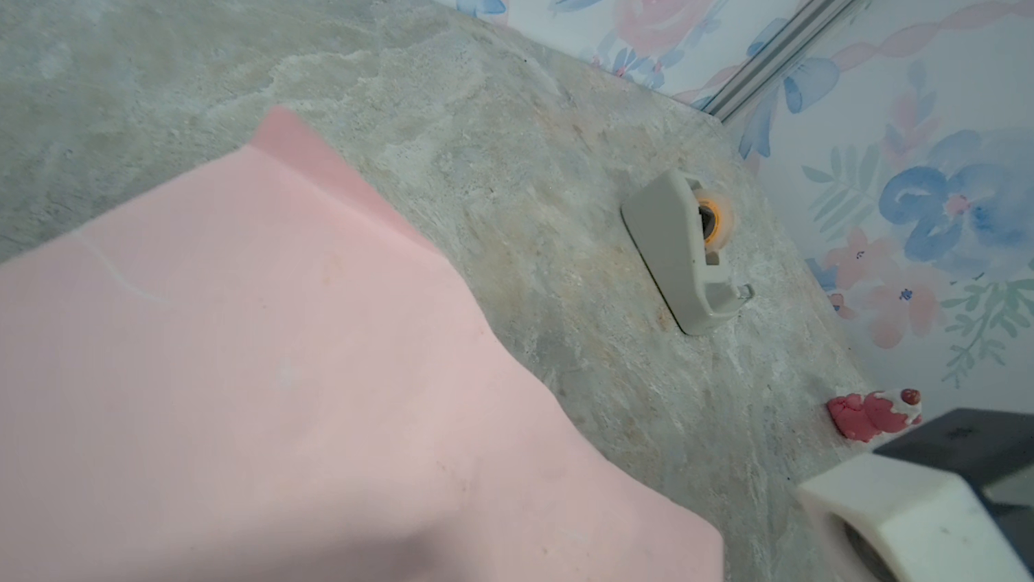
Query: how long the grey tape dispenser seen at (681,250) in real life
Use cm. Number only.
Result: 11.7
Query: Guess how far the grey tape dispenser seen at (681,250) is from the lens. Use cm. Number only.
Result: 35.6
